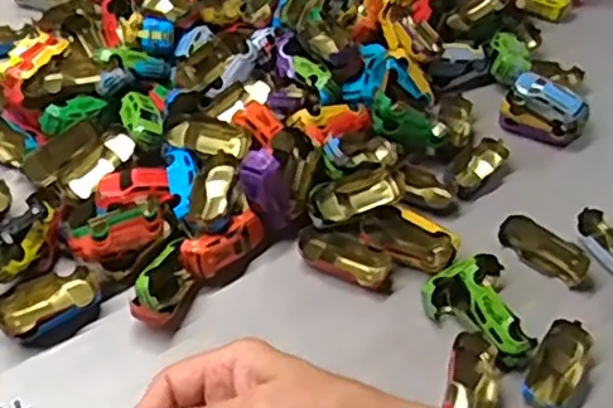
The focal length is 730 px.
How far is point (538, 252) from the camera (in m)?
0.52
